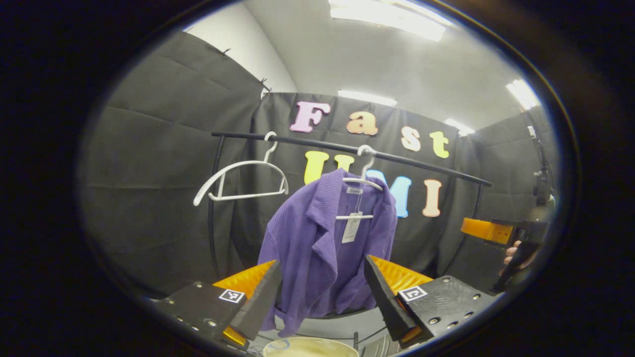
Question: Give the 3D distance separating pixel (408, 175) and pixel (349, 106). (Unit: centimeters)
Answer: 82.8 cm

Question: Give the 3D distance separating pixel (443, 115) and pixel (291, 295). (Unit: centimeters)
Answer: 394.0 cm

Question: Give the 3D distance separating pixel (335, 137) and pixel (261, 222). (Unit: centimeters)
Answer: 91.3 cm

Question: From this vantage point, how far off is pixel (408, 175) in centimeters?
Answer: 104.9 cm

